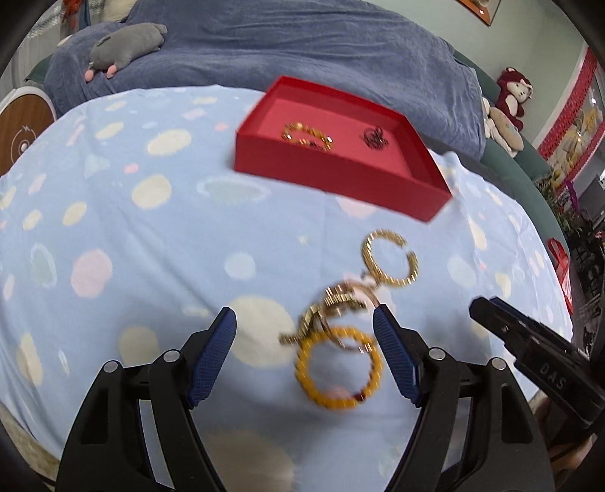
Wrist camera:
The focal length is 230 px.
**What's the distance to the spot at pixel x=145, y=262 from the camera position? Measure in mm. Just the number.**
152

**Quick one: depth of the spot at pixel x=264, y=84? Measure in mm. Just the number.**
683

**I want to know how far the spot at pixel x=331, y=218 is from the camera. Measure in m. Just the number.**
0.224

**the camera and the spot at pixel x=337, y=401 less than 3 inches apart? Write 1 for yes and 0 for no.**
0

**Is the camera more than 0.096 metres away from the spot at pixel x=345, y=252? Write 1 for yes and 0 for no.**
1

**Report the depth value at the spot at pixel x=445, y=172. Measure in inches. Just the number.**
14.3

